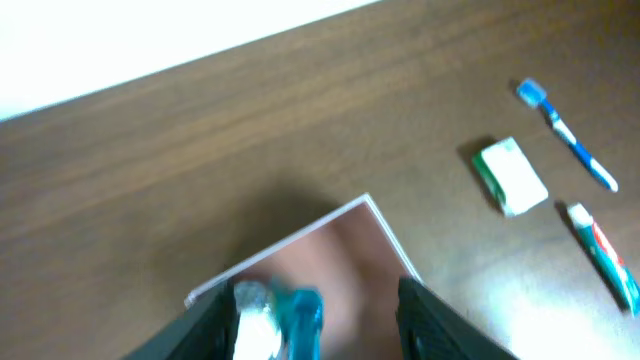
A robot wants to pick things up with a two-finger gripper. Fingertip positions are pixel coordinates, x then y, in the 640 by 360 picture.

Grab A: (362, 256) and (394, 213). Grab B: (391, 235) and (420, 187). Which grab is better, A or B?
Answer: A

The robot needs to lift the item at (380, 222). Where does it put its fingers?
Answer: [[365, 244], [386, 216]]

